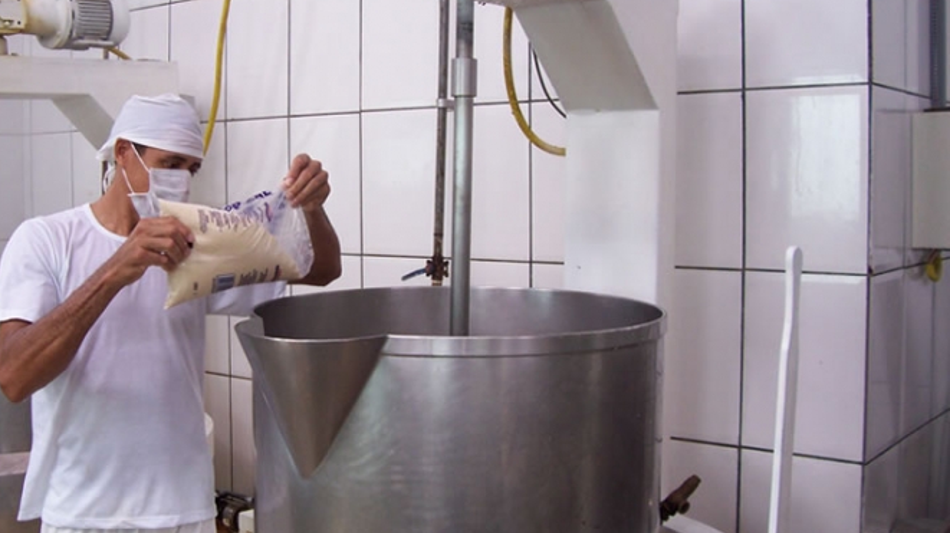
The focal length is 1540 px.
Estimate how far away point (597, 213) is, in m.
3.06
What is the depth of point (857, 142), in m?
3.15
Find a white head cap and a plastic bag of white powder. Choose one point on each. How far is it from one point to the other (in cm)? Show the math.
White head cap: pixel (157, 127), depth ≈ 319.7 cm
Plastic bag of white powder: pixel (239, 246), depth ≈ 291.7 cm
Gap in the image plane ≈ 31.0 cm
Depth gap = 319.7 − 291.7 = 28.0 cm
Total distance = √(gap in the image plane² + depth gap²) = √(31.0² + 28.0²) = 41.8 cm
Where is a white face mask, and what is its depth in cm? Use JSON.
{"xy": [158, 188], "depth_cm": 321.8}
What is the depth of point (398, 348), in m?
2.40
